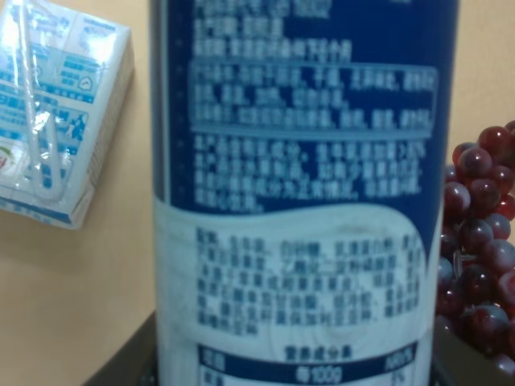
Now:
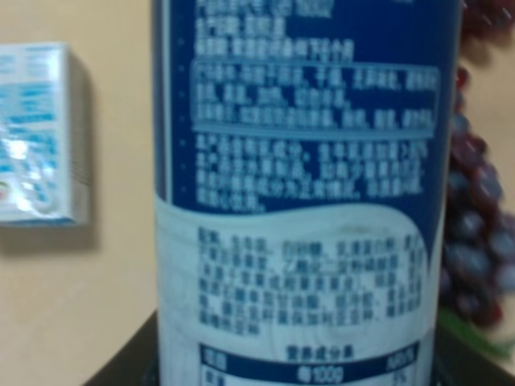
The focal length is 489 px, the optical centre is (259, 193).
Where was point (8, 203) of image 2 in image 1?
[6, 175]
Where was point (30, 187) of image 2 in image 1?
[38, 167]
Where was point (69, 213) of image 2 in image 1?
[70, 211]
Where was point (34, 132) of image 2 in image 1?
[64, 108]
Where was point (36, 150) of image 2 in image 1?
[59, 128]
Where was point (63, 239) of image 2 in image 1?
[44, 239]
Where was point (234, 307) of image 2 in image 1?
moved
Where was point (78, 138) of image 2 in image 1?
[106, 132]
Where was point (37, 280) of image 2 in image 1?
out of view
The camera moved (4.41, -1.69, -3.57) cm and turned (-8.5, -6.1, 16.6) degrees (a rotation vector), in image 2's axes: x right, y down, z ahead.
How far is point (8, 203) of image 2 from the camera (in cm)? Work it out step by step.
In image 1: (6, 175)
Lens distortion: small
Without the rotation = (6, 175) rotated by (8.5, 6.1, -16.6) degrees = (62, 168)
Shift in x = 62 − 8 = 54 px
Pixels from centre = 62 − 259 = -197 px
Depth = (focal length × move right − pixels from centre × move ahead) / shift = (489 × 4.41 − (-197) × (-3.57)) / 54 = (2156.49 − 703.29) / 54 = 1453.2 / 54 = 26.9 cm
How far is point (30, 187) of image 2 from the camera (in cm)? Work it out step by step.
In image 1: (38, 167)
Lens distortion: small
Without the rotation = (38, 167) rotated by (8.5, 6.1, -16.6) degrees = (87, 152)
Shift in x = 87 − 30 = 57 px
Pixels from centre = 87 − 259 = -172 px
Depth = (focal length × move right − pixels from centre × move ahead) / shift = (489 × 4.41 − (-172) × (-3.57)) / 57 = (2156.49 − 614.04) / 57 = 1542.45 / 57 = 27.1 cm
